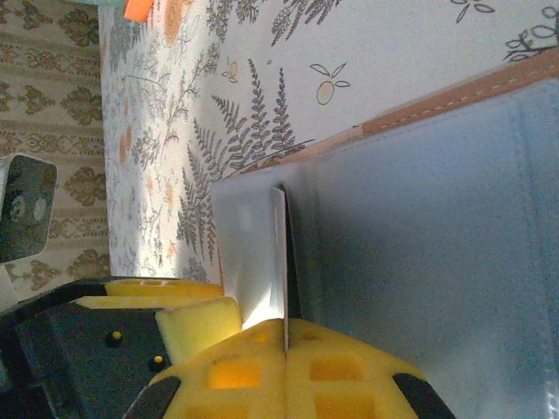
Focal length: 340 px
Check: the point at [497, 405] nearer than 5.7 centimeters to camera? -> no
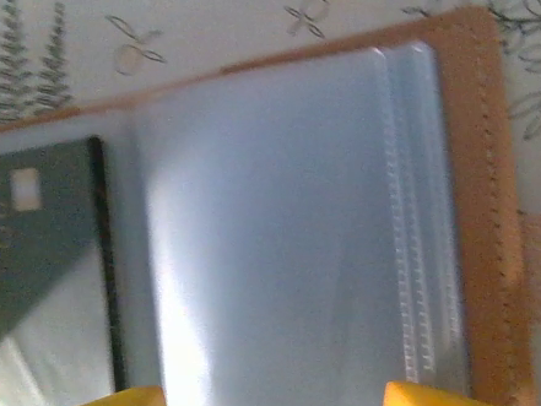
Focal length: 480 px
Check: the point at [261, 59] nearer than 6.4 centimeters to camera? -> no
